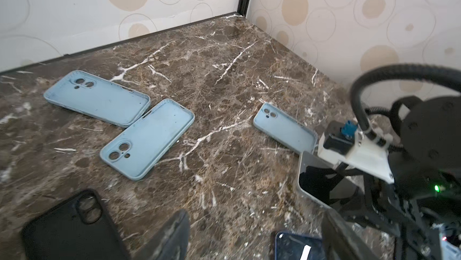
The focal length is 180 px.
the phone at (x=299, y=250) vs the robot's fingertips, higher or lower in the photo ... lower
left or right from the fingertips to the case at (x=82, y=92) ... left
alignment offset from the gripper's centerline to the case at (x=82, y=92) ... 12 in to the left, 1 in down
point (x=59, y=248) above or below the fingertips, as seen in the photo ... below
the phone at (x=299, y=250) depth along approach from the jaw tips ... 4 in
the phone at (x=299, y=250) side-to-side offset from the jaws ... 3 in to the right
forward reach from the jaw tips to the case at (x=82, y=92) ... 10 in
